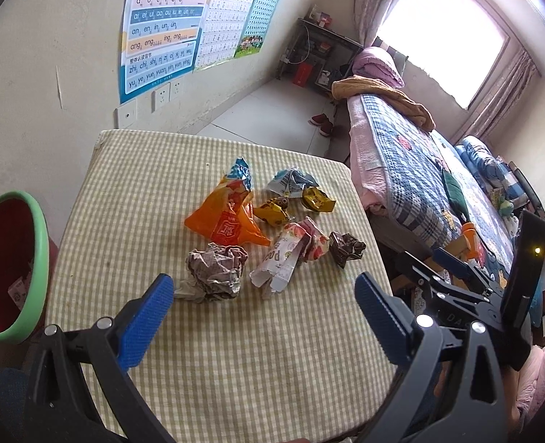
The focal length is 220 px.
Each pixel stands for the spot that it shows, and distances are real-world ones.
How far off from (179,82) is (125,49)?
358mm

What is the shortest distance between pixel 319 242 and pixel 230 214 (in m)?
0.134

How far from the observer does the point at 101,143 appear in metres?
0.319

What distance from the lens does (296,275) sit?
31.8cm

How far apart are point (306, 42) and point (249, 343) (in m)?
2.533

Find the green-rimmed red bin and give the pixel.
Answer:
(9, 260)

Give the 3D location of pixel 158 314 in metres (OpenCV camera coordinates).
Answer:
(-0.053, 0.045, 0.089)

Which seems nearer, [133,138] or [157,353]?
[157,353]

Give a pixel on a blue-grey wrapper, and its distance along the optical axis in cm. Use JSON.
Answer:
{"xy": [292, 182], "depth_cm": 37.2}

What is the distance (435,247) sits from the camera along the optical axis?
51.2 centimetres

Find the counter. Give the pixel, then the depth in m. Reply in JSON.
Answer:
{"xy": [230, 347], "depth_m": 0.233}

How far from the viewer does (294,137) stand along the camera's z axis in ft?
4.596

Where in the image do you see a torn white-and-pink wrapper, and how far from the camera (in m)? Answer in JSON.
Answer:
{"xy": [288, 256], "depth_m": 0.282}

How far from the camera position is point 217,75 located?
0.946 metres

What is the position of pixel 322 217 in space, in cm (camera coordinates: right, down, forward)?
(9.1, -0.7, 40.2)

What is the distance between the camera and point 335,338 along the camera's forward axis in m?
0.279

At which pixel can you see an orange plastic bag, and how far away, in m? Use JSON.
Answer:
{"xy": [227, 220], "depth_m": 0.299}

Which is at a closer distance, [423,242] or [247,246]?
[247,246]

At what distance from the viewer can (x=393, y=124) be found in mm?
834

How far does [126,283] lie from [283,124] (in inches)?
57.52

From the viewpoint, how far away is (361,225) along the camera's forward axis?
0.424 m

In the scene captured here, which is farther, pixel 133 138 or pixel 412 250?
pixel 412 250

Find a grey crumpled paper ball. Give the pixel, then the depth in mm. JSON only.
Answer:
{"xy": [216, 271], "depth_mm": 226}
